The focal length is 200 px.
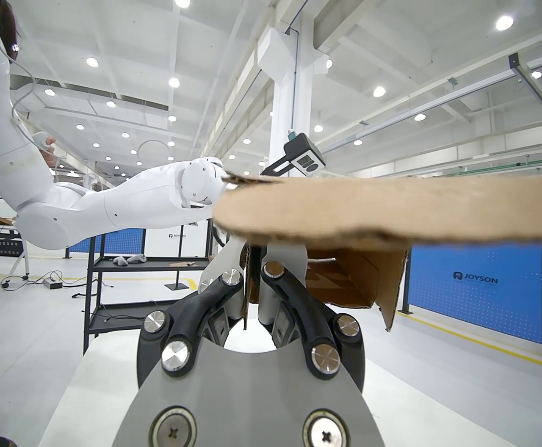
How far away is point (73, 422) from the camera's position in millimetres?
258

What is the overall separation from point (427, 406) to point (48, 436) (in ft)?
1.882

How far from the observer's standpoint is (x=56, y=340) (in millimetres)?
1462

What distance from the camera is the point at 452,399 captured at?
110.7cm

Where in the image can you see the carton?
(360, 212)

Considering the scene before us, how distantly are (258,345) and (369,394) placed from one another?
0.809 ft

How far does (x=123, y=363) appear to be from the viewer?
15.49 inches

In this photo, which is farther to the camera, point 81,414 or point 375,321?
point 375,321

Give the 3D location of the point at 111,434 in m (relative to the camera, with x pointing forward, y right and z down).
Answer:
(0.251, -0.180, 0.277)

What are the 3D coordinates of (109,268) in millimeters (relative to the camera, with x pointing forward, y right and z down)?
(1092, -754, 240)

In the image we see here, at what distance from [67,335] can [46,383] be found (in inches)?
22.56

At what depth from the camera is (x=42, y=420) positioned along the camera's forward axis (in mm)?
841

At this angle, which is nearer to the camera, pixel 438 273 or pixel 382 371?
pixel 382 371

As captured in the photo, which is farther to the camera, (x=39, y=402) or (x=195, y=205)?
(x=39, y=402)

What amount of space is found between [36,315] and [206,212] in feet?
7.951

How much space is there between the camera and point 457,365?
56.76 inches

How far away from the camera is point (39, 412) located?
87.8 cm

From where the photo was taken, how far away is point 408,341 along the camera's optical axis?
71.31 inches
